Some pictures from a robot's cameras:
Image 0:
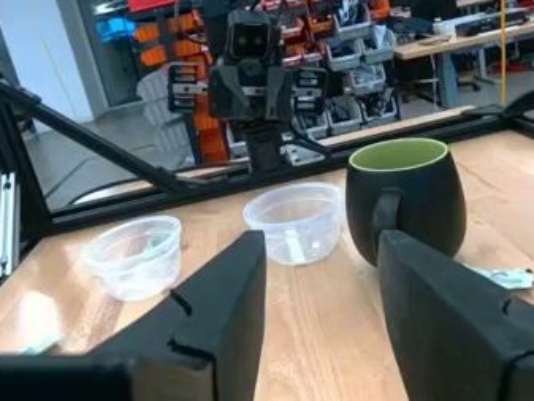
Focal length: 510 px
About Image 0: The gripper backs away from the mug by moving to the left.
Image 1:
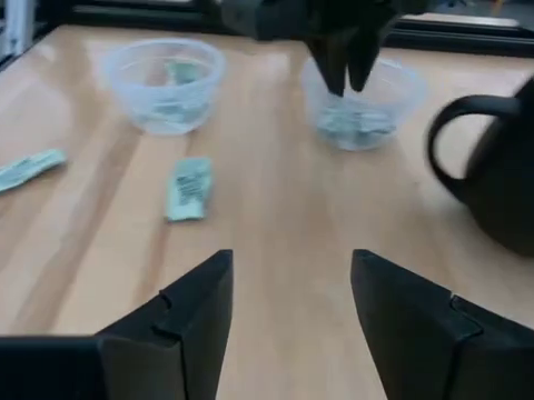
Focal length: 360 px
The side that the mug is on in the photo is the right.
